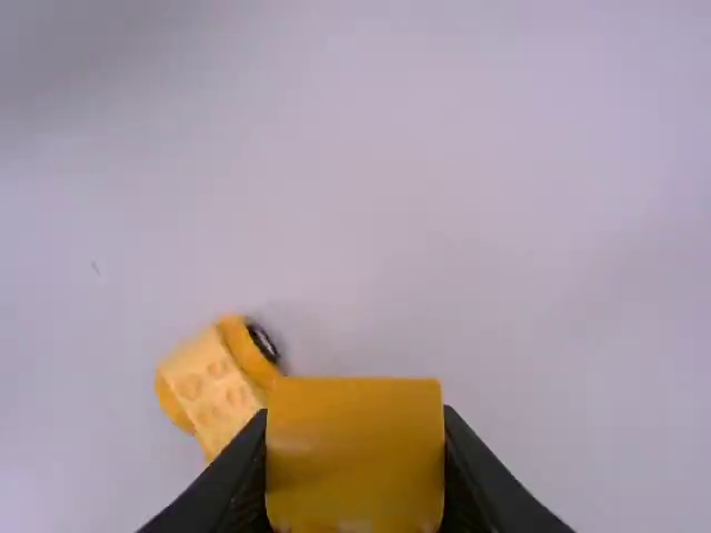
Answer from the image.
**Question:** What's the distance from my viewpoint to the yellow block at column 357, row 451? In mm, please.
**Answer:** 76 mm

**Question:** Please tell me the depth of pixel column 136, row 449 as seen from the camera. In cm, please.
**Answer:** 24.0 cm

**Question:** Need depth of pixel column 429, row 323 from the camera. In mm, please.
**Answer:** 248 mm

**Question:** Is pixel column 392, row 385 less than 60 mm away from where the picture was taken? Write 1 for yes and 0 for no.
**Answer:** 0

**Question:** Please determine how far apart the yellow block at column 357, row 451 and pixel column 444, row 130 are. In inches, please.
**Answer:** 9.1 in

